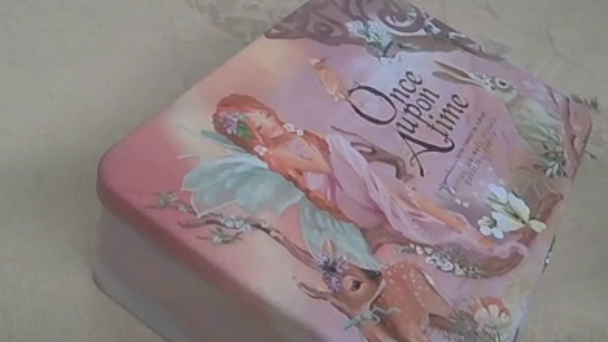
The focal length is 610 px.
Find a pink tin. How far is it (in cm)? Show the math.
Pixel: (330, 222)
Opposite edges: (166, 110), (518, 323)
Apparent size = √((518 - 166)² + (323 - 110)²) = 411 px
True size ≈ 17.5 cm
Distance from the camera = focal length · true size / apparent size = 610 · 17.5 / 411 = 26.0 cm
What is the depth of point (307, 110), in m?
0.294
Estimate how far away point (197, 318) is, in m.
0.260
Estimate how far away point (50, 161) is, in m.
0.337
